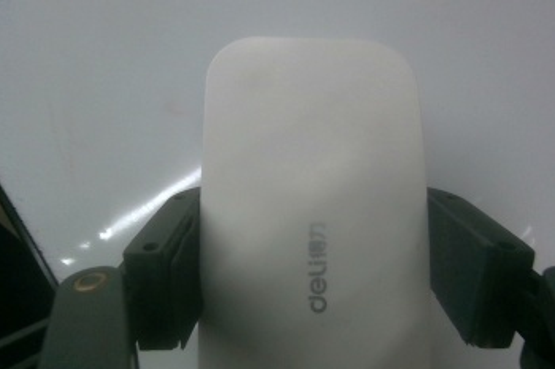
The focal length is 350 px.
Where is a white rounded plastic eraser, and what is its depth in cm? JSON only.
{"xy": [314, 265], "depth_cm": 8.8}
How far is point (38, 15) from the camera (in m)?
0.120
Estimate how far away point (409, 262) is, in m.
0.090
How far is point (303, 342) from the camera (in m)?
0.085
